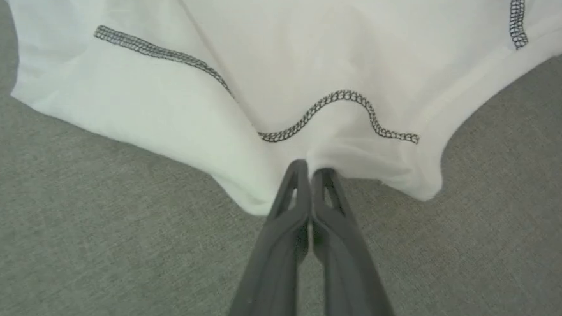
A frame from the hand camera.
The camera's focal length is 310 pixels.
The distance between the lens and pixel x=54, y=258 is 0.159 m.
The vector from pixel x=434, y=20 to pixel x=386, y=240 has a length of 0.133 m.
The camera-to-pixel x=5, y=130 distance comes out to 0.193 m.
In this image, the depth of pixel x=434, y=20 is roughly 0.173 m.
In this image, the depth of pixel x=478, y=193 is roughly 0.166 m.
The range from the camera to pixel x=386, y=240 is 0.159 m.
